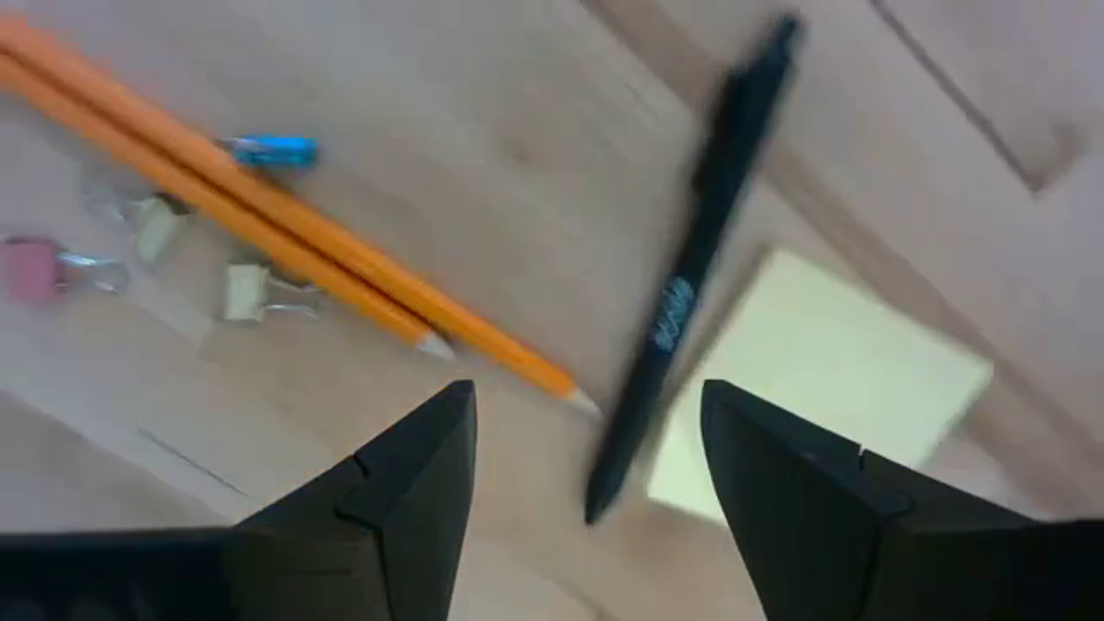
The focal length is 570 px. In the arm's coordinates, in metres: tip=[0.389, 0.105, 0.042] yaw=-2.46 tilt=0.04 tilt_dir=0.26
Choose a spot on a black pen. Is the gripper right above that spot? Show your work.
Black pen: at (690, 283)
Going straight down, the gripper lands at: (594, 320)
Offset right in the picture ≈ 0.024 m
Offset up in the picture ≈ 0.011 m
Picture right, in the arm's axes = (cos(yaw), sin(yaw)) = (cos(-2.46), sin(-2.46)) = (-0.777, -0.630)
Picture up, in the arm's axes = (-sin(yaw), cos(yaw)) = (0.630, -0.777)
Move = offset right × picture right + offset up × picture up = 0.024 × (-0.777, -0.630) + 0.011 × (0.630, -0.777) = (-0.012, -0.024) m
Target = tip + move = (0.389, 0.105) + (-0.012, -0.024) = (0.377, 0.081) m
Length of the move = √((-0.012)² + (-0.024)²) = 0.027 m
Lined up (within 0.02 m)? 0.027 ≥ 0.02, so no
